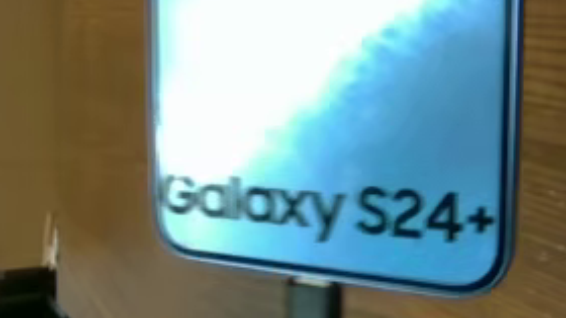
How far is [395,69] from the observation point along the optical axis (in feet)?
0.380

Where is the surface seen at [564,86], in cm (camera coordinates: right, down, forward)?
(11.2, -2.9, 26.5)

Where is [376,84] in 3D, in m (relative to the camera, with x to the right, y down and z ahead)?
(0.017, -0.013, 0.117)

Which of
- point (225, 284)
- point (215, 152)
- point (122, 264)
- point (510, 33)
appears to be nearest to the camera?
point (510, 33)

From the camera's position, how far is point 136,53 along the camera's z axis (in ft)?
2.102

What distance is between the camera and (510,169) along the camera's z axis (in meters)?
0.109

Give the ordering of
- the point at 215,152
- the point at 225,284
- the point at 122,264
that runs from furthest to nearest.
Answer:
the point at 122,264
the point at 225,284
the point at 215,152

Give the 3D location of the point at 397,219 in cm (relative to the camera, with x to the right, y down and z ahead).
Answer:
(2.0, 1.1, 11.7)

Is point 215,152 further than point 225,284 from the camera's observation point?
No

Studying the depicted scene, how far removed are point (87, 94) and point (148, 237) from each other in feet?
0.753

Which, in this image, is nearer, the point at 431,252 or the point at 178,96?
the point at 431,252

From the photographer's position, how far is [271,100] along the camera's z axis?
0.126 metres

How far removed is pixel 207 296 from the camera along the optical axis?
0.527m

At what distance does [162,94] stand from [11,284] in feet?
12.407

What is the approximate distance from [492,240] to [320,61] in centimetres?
4.3

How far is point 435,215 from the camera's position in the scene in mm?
114

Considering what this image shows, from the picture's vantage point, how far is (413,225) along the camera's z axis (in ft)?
0.380

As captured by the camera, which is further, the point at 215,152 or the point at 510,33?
the point at 215,152

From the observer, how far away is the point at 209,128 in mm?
133

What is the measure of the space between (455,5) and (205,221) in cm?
6.4

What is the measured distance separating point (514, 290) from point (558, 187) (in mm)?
50

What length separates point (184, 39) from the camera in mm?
134

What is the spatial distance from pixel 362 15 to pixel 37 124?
32.41 inches
